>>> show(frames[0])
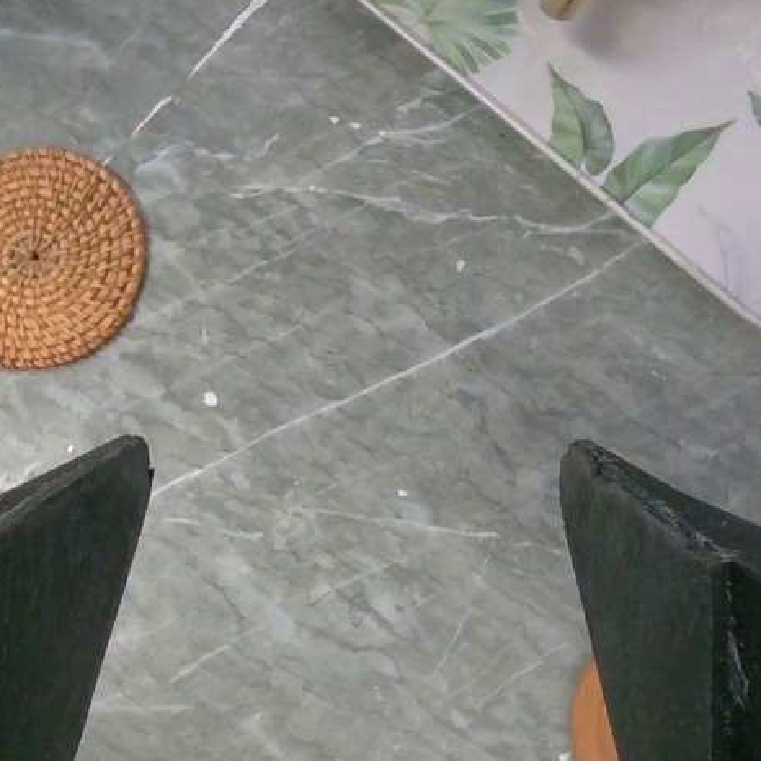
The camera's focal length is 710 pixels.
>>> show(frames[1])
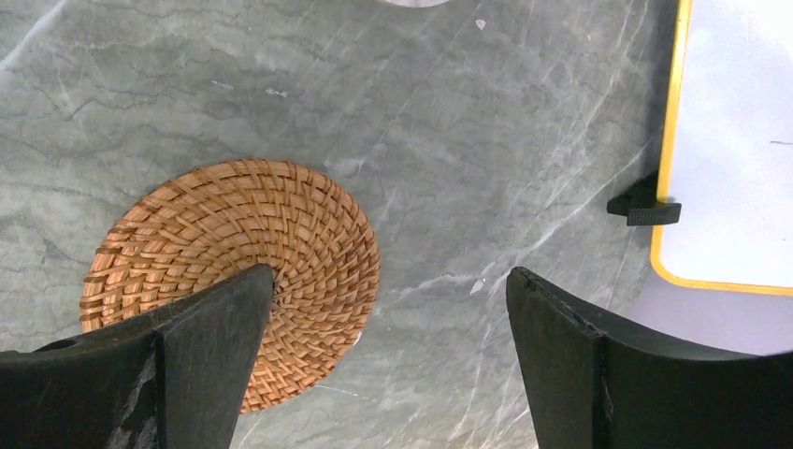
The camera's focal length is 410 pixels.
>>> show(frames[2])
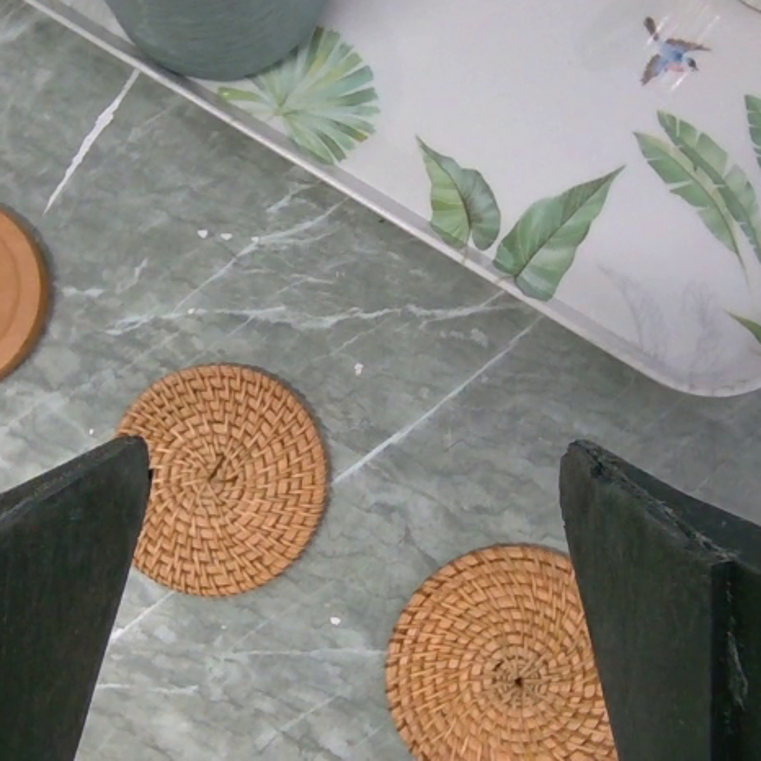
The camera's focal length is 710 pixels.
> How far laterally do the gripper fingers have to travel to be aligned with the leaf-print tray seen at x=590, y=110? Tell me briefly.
Looks like 9.7 centimetres right.
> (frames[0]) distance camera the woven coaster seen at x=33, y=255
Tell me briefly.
Estimated at 33.1 centimetres.
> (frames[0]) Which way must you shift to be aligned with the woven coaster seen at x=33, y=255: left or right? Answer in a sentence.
That's left.
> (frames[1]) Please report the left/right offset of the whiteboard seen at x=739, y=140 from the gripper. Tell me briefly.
Approximately 19.7 centimetres right.
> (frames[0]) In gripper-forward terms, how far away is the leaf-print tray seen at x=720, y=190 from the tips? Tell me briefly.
About 19.2 centimetres.
